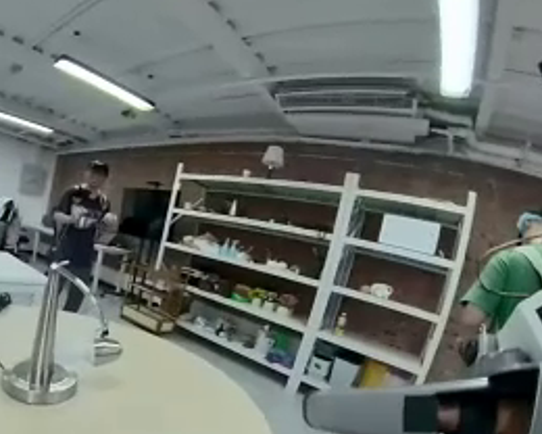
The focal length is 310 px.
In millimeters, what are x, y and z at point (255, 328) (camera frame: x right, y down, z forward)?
(-130, 1215, 3377)

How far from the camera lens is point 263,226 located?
3.281m

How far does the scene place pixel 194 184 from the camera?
4.402 metres

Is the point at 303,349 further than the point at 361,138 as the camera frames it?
No

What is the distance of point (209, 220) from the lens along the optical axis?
406.2cm

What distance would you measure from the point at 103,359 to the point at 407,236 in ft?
8.905

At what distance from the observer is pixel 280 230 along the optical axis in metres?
3.317

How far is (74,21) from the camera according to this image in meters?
2.496

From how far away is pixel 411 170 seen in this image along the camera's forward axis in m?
3.477

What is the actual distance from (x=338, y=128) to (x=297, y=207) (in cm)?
96.1

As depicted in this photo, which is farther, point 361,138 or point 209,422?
point 361,138

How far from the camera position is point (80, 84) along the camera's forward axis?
3.783m

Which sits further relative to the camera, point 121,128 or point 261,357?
point 121,128

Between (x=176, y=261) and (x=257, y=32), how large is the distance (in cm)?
295.7

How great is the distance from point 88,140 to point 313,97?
4507 millimetres

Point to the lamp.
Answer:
(44, 347)

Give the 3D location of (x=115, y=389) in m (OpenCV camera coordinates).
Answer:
(-0.305, 0.353, 0.524)

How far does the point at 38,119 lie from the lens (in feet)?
15.037
